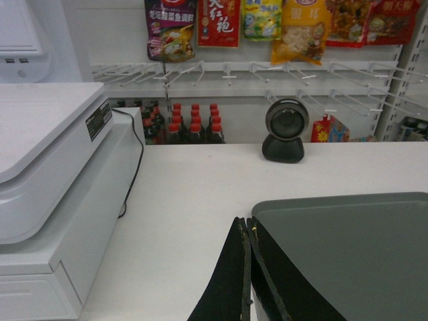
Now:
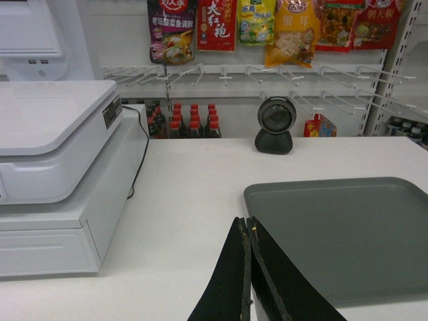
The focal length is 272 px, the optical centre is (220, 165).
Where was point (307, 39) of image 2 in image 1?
[317, 33]
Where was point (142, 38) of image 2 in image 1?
[138, 33]
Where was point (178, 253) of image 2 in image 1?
[175, 289]
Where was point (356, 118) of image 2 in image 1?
[367, 119]
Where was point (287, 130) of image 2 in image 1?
[299, 136]
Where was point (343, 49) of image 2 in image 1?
[355, 45]
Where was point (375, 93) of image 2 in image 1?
[388, 92]
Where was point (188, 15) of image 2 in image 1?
[188, 8]
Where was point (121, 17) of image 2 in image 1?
[116, 10]
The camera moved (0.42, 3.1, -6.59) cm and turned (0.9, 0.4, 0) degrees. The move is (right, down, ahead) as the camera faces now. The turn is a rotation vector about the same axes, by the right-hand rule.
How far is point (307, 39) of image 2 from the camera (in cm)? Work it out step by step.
Match in image 1: (317, 33)
Lens distortion: small
Corrected for the turn = (317, 33) rotated by (-0.9, -0.4, 0) degrees = (314, 39)
Shift in x = 314 - 307 = 7 px, too small to triangulate
Depth by eye ≈ 99.0 cm
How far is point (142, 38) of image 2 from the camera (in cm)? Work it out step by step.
Match in image 1: (138, 33)
Lens distortion: small
Corrected for the turn = (138, 33) rotated by (-0.9, -0.4, 0) degrees = (137, 38)
Shift in x = 137 - 142 = -5 px, too small to triangulate
Depth by eye ≈ 100.6 cm
